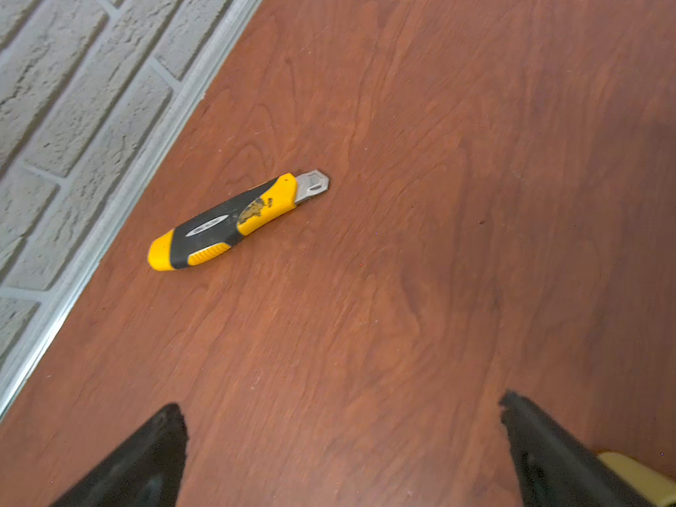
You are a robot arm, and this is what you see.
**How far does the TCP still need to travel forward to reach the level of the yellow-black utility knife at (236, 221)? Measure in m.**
0.178 metres or so.

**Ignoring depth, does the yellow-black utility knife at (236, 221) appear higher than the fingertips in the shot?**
Yes.

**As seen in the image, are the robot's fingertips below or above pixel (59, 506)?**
The robot's fingertips appear above pixel (59, 506) in the image.

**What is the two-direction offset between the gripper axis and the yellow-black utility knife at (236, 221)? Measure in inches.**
Go 3.6 inches to the left and 1.3 inches down.

